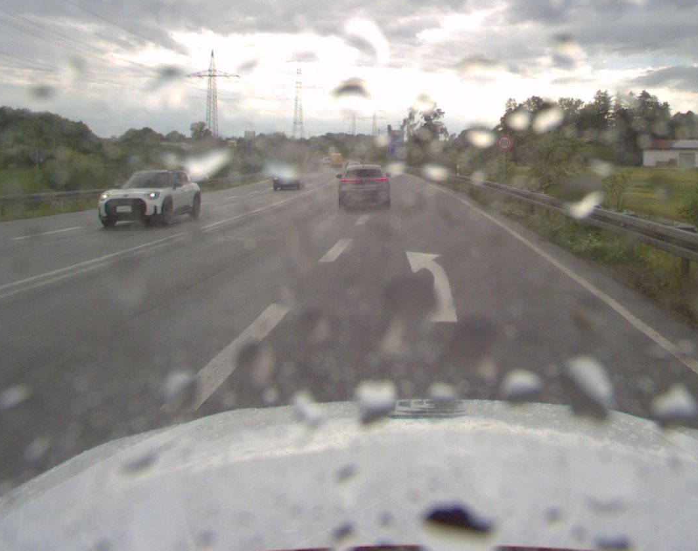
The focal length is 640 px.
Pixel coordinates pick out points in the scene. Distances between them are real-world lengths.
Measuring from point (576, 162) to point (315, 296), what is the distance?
125 ft

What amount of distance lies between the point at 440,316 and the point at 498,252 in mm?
4194

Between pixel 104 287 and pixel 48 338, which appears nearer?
pixel 48 338

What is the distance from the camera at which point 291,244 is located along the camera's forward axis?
12.7 meters

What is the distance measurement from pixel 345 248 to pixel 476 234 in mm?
3186

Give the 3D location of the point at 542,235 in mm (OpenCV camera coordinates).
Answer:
(3811, -752, 12211)

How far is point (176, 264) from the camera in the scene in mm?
10502

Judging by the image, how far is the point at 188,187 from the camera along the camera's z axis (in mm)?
19699

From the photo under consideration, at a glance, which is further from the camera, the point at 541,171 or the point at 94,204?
the point at 541,171

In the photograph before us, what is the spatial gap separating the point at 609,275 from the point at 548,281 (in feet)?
3.56

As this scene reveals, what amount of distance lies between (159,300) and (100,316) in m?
0.78

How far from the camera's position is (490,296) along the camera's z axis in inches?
280

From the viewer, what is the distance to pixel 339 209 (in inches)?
799

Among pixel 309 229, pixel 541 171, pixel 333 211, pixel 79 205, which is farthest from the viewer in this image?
pixel 541 171

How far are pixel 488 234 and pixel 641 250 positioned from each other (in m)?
3.43

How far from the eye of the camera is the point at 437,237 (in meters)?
12.9

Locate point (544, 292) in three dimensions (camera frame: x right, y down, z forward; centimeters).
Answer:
(222, 19, 716)

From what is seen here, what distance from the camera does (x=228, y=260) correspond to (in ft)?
35.3

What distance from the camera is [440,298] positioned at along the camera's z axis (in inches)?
280

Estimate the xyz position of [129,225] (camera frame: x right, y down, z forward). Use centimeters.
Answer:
(-598, -145, 1822)

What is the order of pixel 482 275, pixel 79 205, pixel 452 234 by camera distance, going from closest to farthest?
pixel 482 275 → pixel 452 234 → pixel 79 205

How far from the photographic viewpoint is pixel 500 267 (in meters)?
8.84

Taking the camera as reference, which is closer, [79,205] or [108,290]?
[108,290]
